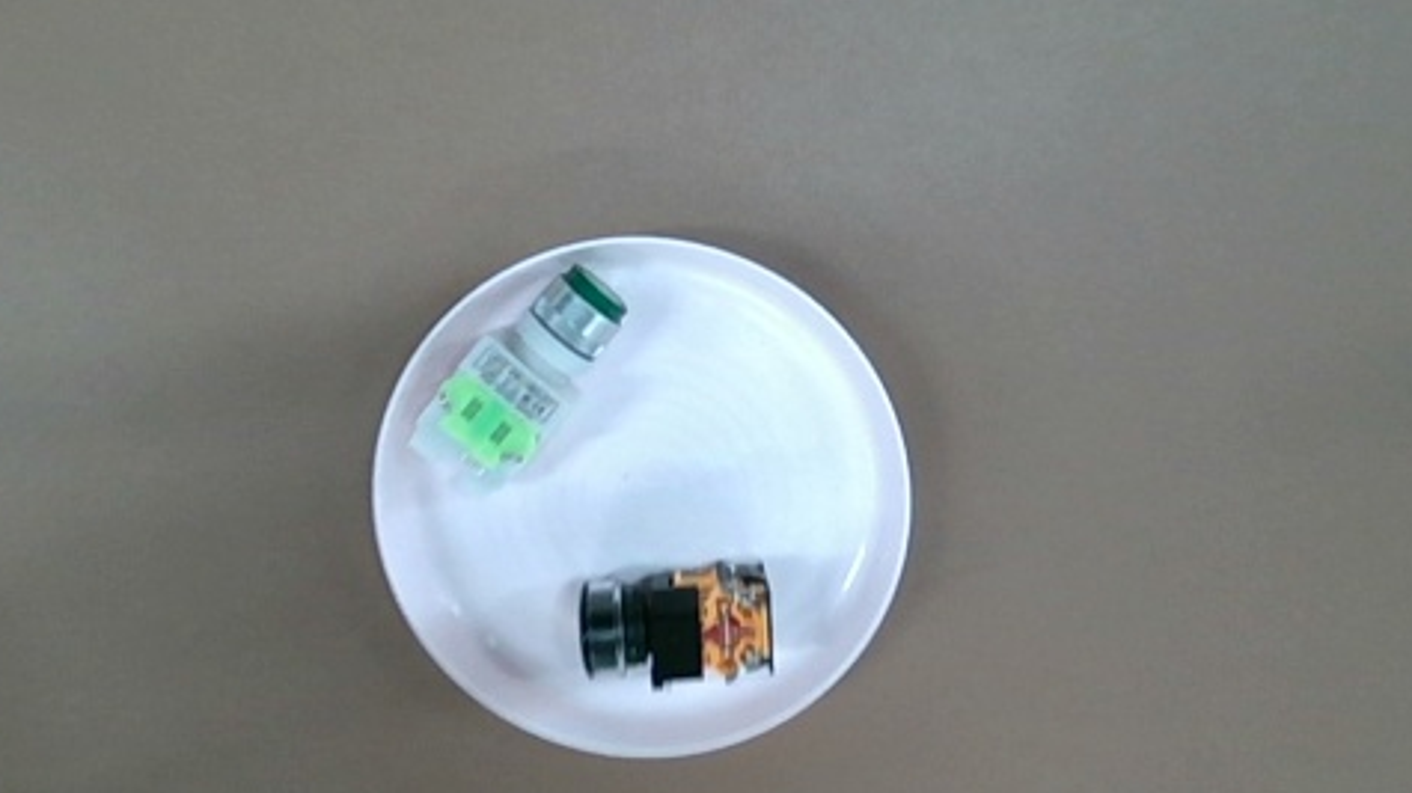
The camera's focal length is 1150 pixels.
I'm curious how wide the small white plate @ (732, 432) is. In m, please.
0.184 metres
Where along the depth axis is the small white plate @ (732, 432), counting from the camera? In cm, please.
40.6 centimetres
